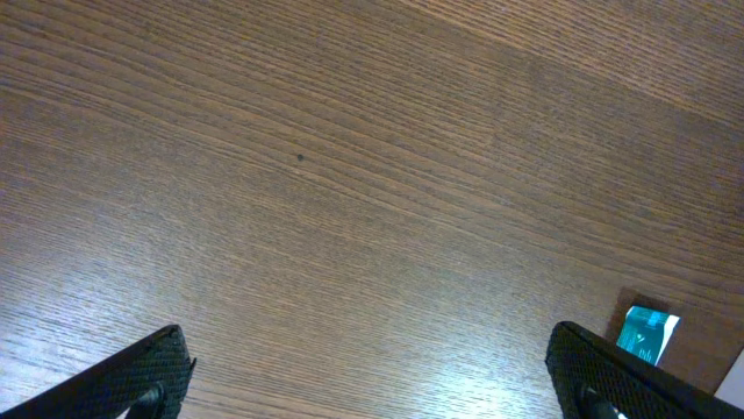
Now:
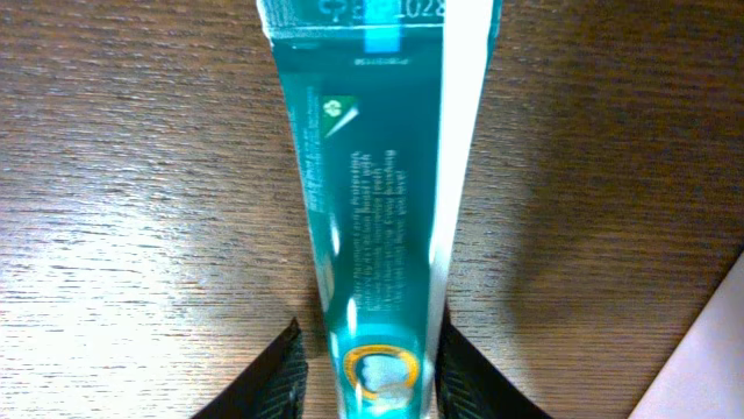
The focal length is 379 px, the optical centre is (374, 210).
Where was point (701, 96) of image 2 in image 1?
[700, 346]
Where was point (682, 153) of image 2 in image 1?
[695, 361]
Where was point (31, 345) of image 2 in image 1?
[459, 382]
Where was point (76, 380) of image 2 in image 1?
[461, 401]
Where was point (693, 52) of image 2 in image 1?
[699, 335]
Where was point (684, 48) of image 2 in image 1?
[697, 333]
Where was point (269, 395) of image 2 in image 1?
on the gripper
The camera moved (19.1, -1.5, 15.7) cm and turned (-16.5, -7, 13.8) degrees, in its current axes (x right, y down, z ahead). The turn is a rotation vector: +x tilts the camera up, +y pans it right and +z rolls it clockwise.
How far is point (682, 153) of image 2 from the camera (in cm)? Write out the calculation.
Same point in image 1: (695, 361)
Lens distortion: small
Without the rotation = (695, 361) rotated by (16.5, 7, -13.8) degrees = (783, 166)
Parallax in x = 783 - 682 = 101 px
Pixels from centre = 783 - 374 = 409 px
Depth = (focal length · move right - pixels from centre · move ahead) / parallax = (379 · 19.1 - 409 · 15.7) / 101 = (7238.9 - 6421.3) / 101 = 817.6 / 101 = 8.1 cm
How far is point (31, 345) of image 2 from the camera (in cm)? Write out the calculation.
Same point in image 1: (459, 382)
Lens distortion: small
Without the rotation = (459, 382) rotated by (16.5, 7, -13.8) degrees = (526, 239)
Parallax in x = 526 - 31 = 495 px
Pixels from centre = 526 - 374 = 152 px
Depth = (focal length · move right - pixels from centre · move ahead) / parallax = (379 · 19.1 - 152 · 15.7) / 495 = (7238.9 - 2386.4) / 495 = 4852.5 / 495 = 9.8 cm
